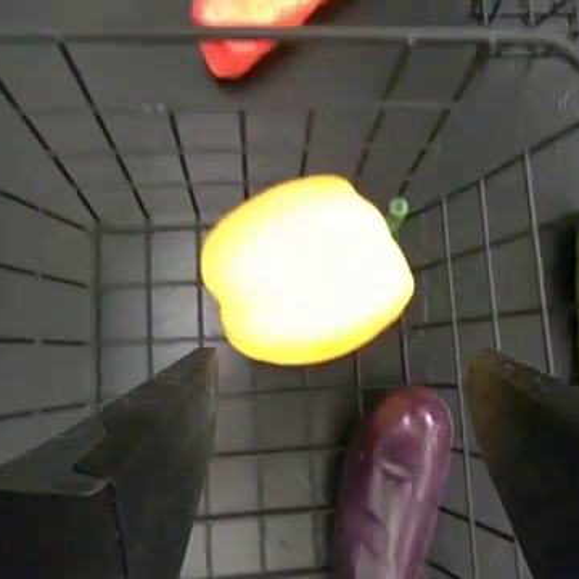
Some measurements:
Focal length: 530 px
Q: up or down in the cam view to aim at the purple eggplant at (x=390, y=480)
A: Down
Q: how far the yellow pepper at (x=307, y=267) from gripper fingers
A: 3.5 inches
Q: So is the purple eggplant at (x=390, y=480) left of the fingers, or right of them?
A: Right
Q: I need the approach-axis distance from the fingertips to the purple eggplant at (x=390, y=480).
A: 3.2 inches
